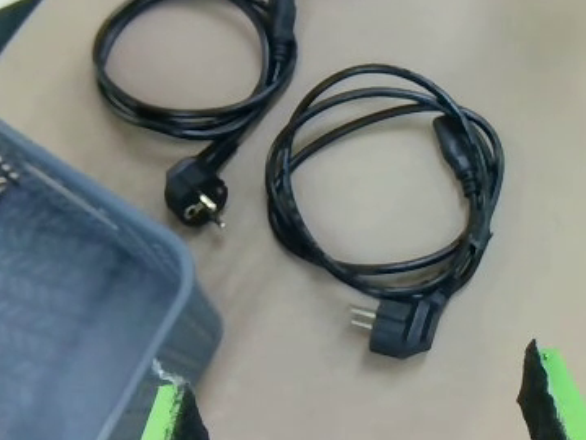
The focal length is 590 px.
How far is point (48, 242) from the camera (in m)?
0.370
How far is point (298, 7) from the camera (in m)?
0.439
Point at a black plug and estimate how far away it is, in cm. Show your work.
Position in the image: (401, 326)
Edge pixels: (398, 299), (407, 357)
Span in the image = sqrt((407 - 398)**2 + (357 - 299)**2) = 59 px
Actual span ~ 3.4 cm
Depth = focal length * actual span / span in the image = 590 * 3.4 / 59 = 34.0 cm
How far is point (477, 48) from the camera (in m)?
0.435
